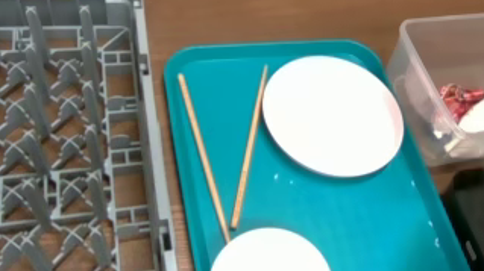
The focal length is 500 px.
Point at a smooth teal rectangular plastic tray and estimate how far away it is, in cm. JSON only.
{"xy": [372, 218], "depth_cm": 58.5}
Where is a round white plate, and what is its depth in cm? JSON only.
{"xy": [331, 109], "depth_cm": 64.6}
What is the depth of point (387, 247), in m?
0.572
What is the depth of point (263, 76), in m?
0.652
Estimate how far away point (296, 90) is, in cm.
63.9
